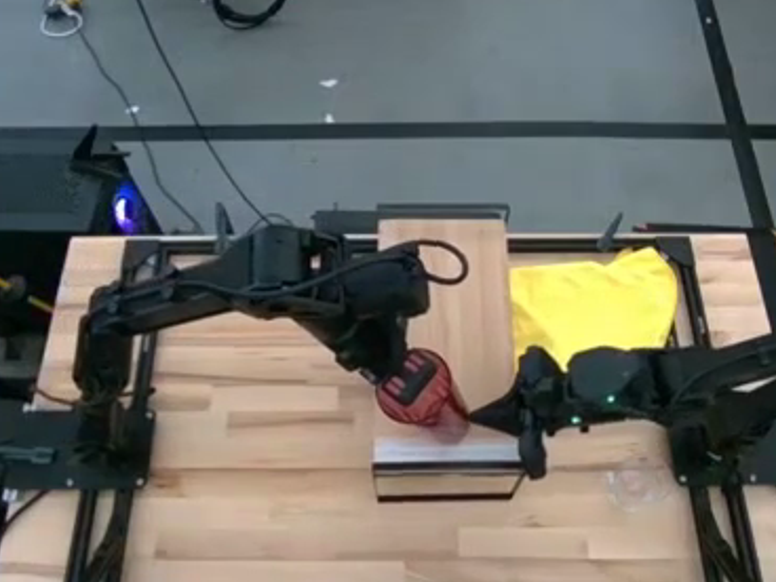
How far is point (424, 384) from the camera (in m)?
0.680
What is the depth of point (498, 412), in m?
0.842
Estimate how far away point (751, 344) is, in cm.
73.3
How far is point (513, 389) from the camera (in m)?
0.841
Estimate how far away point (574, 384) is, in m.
0.804
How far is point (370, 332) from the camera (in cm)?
68.7
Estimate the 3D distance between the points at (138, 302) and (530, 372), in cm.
42.6
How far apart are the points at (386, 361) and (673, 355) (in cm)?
33.1
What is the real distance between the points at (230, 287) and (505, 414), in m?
0.397
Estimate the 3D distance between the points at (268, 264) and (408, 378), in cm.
19.0
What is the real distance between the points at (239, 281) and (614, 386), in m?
0.398
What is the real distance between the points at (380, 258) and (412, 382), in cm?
14.2
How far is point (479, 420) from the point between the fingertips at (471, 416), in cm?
1.4
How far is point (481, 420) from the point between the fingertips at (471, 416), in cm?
1.7
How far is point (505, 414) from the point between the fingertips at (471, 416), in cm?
5.7
